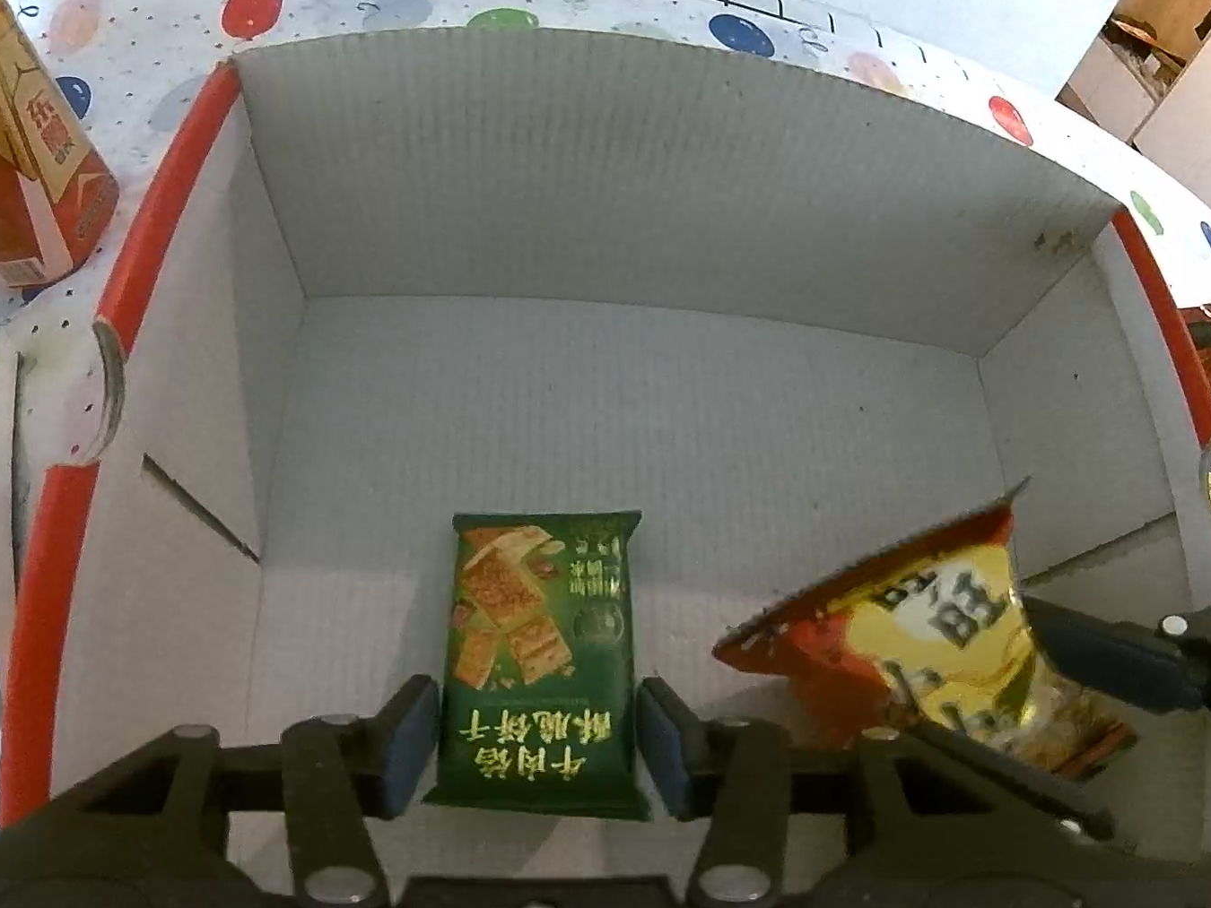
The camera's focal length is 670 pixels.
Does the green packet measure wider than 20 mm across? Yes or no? Yes
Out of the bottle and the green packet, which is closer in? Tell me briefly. Pretty sure it's the green packet.
